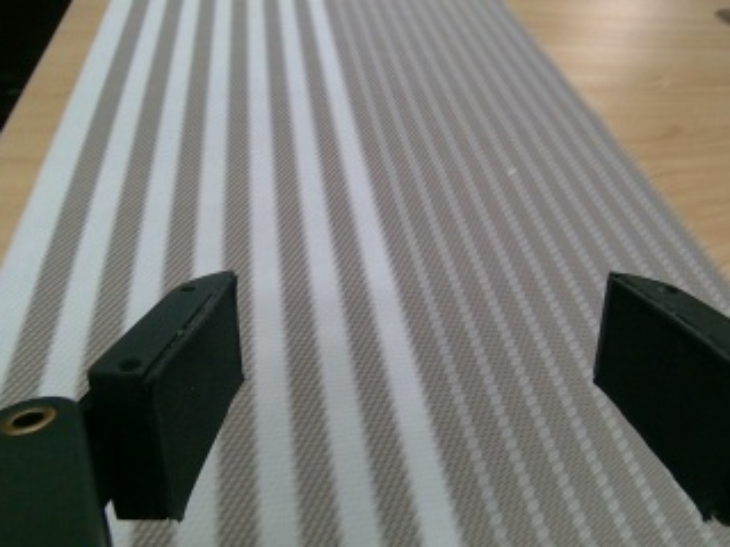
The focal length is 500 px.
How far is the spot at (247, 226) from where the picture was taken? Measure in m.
From the lens, the spot at (247, 226) is about 0.214m away.
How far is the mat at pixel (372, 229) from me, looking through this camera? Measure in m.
From the viewpoint of this photo, the mat at pixel (372, 229) is 0.219m away.
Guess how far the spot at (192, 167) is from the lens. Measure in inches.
The spot at (192, 167) has a depth from the camera of 9.3in.
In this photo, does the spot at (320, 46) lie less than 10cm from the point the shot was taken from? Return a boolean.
false
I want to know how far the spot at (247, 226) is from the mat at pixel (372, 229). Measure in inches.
distance from the spot at (247, 226) to the mat at pixel (372, 229) is roughly 2.1in
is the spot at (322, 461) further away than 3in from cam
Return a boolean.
true
